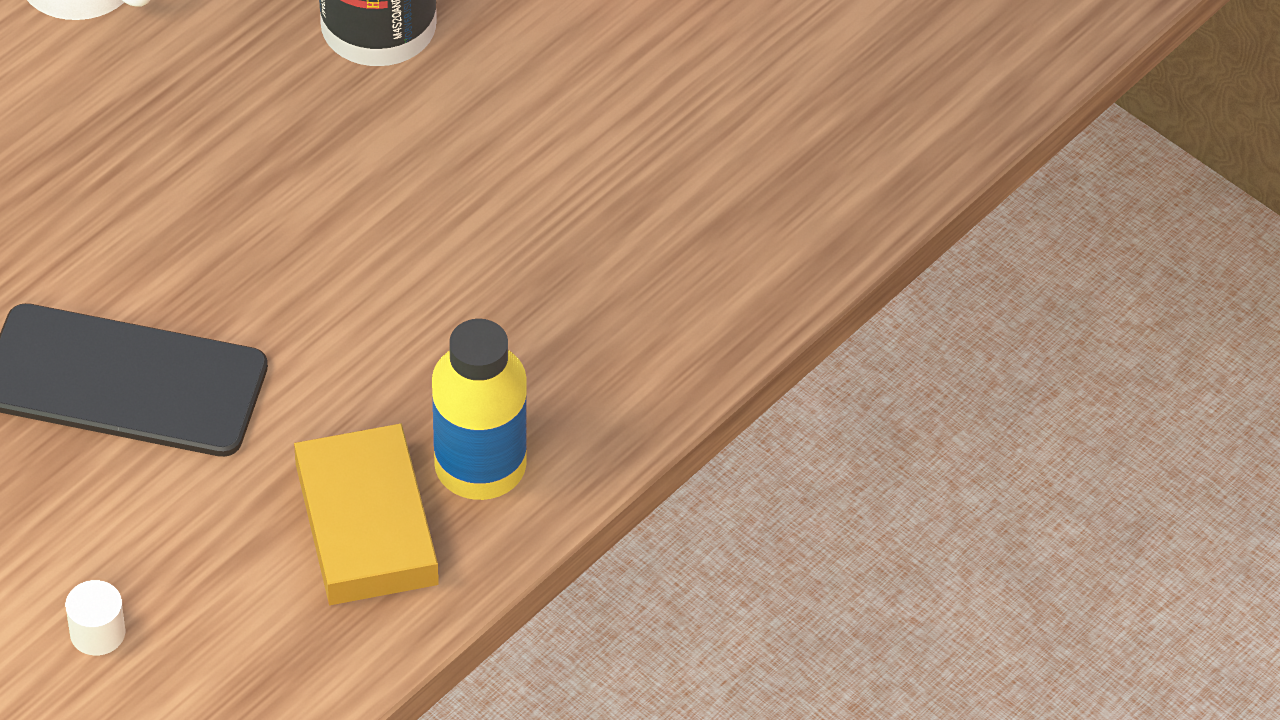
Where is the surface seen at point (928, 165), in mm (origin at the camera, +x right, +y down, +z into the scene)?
(161, -109, 2459)

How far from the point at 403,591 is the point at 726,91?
38.2 centimetres

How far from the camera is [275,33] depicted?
8.224ft

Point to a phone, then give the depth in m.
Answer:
(128,379), 2.349 m

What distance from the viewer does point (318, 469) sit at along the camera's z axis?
2.301 metres

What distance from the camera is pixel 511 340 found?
7.810ft

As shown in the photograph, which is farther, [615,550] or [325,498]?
[615,550]

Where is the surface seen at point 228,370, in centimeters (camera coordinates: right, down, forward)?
(-22.0, 0.6, 235.4)

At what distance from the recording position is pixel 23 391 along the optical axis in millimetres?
2343

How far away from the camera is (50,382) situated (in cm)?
234.7

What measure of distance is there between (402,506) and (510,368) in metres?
0.096

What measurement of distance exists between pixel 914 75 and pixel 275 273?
0.384 metres

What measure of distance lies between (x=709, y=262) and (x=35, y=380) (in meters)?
0.372

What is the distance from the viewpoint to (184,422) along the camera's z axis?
2333mm

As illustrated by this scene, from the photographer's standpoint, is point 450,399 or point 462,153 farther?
point 462,153

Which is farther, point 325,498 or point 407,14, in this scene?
point 407,14

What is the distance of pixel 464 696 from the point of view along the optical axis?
3.227m

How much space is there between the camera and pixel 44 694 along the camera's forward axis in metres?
2.241

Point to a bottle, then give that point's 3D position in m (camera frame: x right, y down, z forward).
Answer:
[479,413], at (-0.082, 0.027, 2.257)
